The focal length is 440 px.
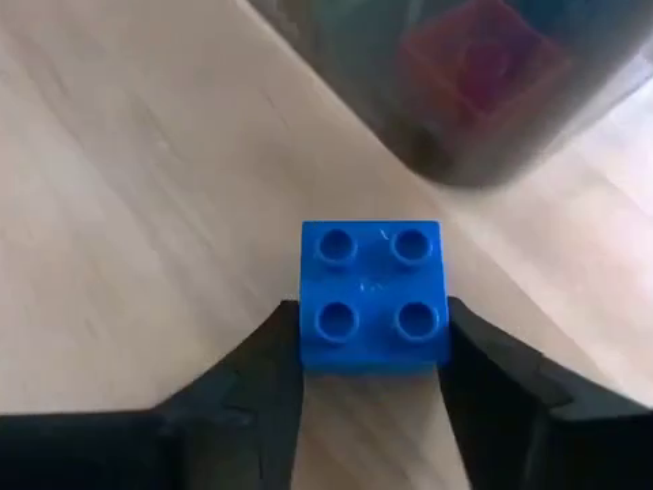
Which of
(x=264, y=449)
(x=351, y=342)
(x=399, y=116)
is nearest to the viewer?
(x=264, y=449)

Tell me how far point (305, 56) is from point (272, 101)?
1.9cm

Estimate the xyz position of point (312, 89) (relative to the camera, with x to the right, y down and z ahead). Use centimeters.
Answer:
(-0.4, -4.6, 13.2)

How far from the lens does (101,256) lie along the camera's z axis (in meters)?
0.12

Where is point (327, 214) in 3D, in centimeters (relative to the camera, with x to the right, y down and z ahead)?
(0.0, -0.8, 11.8)

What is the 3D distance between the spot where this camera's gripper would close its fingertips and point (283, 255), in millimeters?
29

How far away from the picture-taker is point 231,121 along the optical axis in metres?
0.13

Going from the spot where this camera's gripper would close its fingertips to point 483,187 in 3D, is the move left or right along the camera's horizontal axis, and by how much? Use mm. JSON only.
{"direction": "right", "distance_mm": 31}

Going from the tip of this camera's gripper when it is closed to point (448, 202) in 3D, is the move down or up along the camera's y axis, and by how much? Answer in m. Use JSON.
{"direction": "up", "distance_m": 0.030}

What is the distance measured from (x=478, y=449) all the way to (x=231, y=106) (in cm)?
10.8

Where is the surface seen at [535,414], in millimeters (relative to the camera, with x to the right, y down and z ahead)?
(29, 24, 61)

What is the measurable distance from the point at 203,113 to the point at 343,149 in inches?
1.68

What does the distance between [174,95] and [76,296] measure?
0.06 m

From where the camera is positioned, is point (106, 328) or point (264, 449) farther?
point (106, 328)

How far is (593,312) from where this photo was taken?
0.11 metres

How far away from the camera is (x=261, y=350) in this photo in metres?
0.08

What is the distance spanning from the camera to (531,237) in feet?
0.38

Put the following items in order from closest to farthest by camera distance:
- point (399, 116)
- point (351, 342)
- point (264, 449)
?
point (264, 449) < point (351, 342) < point (399, 116)

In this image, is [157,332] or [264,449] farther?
[157,332]

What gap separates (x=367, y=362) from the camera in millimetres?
89

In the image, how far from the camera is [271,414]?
2.73 inches

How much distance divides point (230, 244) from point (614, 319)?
99 mm

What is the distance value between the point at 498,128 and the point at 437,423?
2.99 inches

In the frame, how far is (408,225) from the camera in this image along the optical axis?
97 mm

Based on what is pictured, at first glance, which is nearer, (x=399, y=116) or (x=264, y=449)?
(x=264, y=449)

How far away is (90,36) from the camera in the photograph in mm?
140

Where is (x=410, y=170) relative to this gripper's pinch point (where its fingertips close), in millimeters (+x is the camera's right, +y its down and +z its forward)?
(11, -39, 13)
